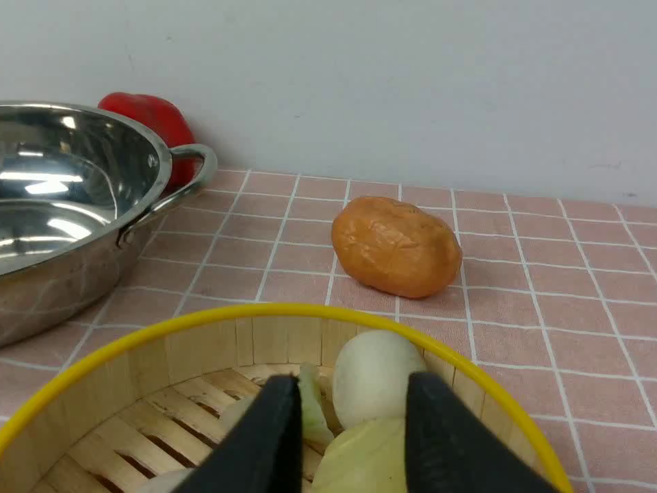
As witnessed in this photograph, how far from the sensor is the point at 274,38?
0.441 meters

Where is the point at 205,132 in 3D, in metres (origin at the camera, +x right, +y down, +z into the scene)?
(-0.097, -0.090, 0.491)

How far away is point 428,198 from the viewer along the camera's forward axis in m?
0.456

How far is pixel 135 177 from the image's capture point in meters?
0.377

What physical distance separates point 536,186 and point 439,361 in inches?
10.42

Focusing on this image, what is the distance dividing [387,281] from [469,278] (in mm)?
61

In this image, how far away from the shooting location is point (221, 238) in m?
0.395

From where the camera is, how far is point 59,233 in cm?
37.9

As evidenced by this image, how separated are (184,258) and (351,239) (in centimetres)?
10.5

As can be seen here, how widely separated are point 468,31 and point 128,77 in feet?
0.829

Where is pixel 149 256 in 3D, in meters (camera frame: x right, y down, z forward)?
(-0.108, 0.006, 0.373)

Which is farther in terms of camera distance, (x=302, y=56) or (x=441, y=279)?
(x=302, y=56)

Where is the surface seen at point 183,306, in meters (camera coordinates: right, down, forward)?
(-0.079, 0.033, 0.336)

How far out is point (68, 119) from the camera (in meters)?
0.398

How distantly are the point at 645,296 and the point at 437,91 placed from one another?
0.194 m

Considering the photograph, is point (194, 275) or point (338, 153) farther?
point (338, 153)

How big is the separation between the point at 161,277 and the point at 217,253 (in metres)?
0.039

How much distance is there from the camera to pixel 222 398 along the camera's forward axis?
0.846 ft

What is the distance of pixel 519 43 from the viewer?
42.1 centimetres

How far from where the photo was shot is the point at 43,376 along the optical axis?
28.6cm

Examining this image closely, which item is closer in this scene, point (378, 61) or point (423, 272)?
point (423, 272)
